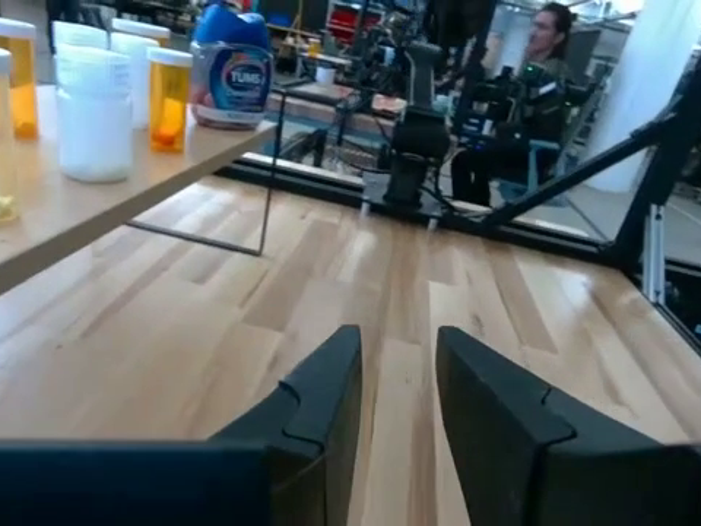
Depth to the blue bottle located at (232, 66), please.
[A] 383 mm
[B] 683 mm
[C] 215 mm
[A]
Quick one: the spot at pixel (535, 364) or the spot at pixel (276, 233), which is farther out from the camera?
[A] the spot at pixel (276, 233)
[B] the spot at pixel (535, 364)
[A]
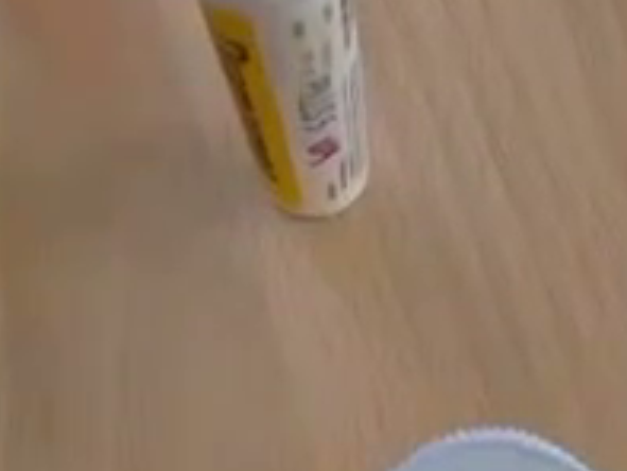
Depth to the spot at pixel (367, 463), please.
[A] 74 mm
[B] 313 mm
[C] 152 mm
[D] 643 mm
[C]
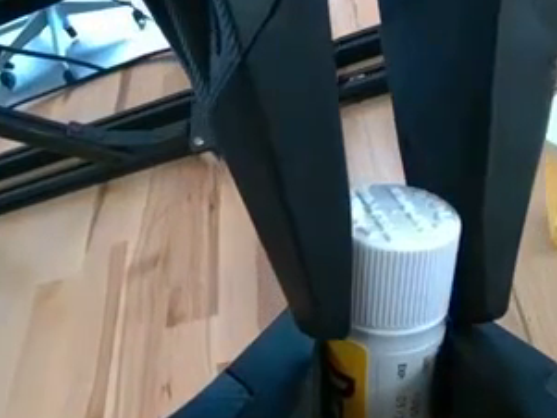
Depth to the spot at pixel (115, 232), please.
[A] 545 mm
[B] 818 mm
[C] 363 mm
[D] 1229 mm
[A]
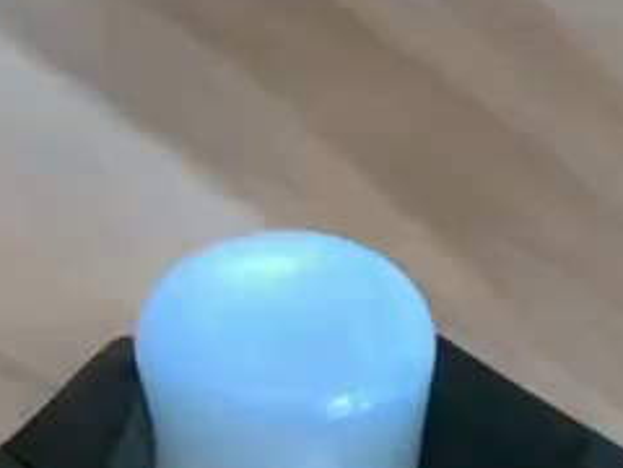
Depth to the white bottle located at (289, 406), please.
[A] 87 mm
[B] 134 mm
[A]
